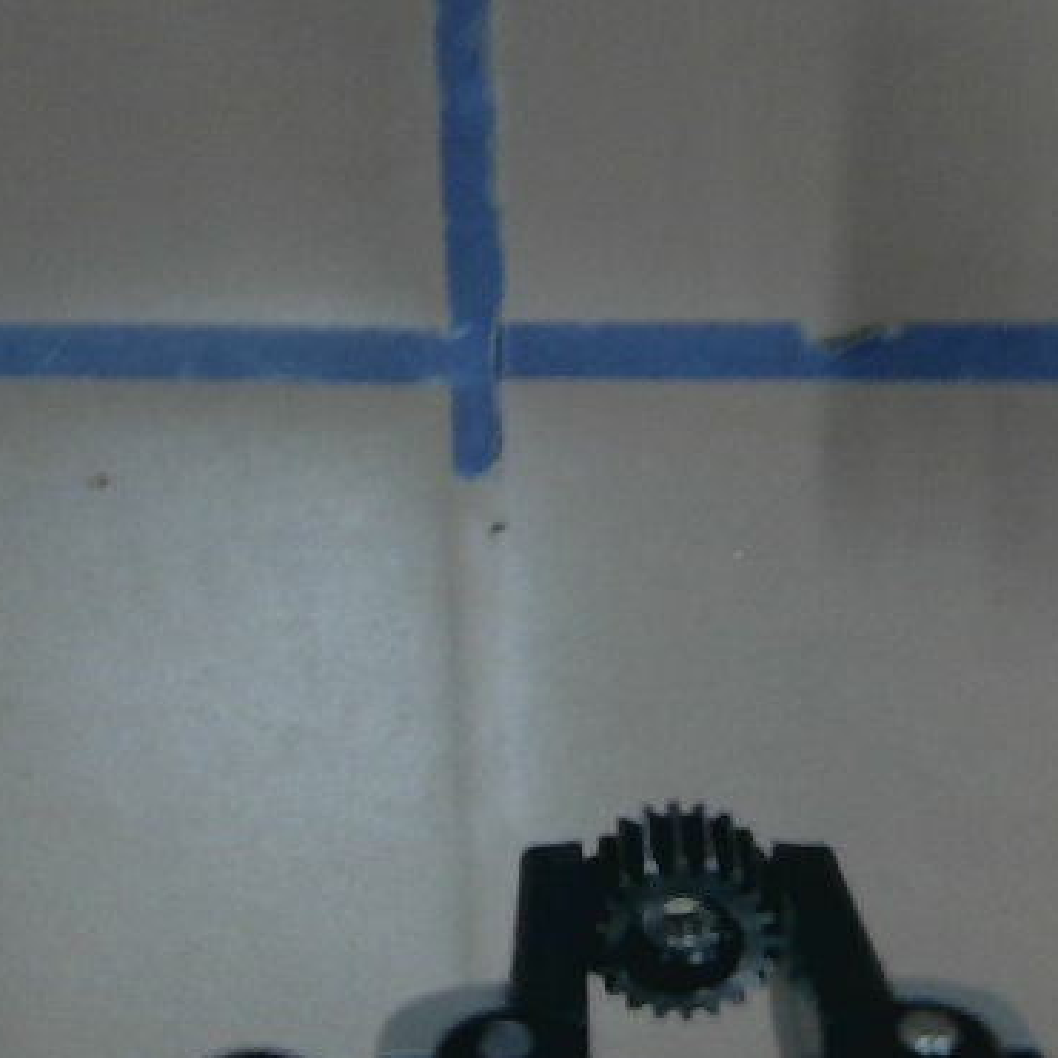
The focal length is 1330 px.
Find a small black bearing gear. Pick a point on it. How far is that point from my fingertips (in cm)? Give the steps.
Where the fingertips would meet: at (676, 931), depth ≈ 16.0 cm
Small black bearing gear: at (691, 936), depth ≈ 14.3 cm
Forward = object depth − fingertip depth = 14.3 − 16.0 = -1.7 cm
Right of the fingertips ≈ 0.0 cm
Down from the fingertips ≈ -0.6 cm
Total distance = √(forward² + right² + down²) = √((-1.7)² + 0.0² + (-0.6)²) = 1.8 cm
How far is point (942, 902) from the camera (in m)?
0.240
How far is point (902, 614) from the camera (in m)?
0.229
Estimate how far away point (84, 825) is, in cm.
25.9
